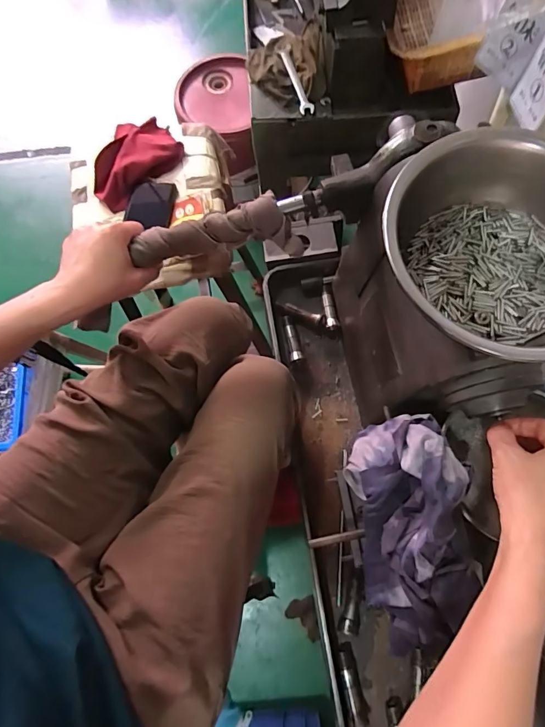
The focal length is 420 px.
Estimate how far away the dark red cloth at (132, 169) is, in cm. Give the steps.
Edge pixels: (93, 192), (168, 130)
Real span ≈ 16.5 cm
Apparent span = √((168 - 93)² + (192 - 130)²) = 97 px
Distance = focal length · real span / apparent span = 420 · 16.5 / 97 = 71.4 cm
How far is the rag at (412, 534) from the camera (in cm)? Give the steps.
Edge pixels: (395, 417), (438, 655)
Real span ≈ 19.5 cm
Apparent span = √((438 - 395)² + (655 - 417)²) = 242 px
Distance = focal length · real span / apparent span = 420 · 19.5 / 242 = 33.8 cm
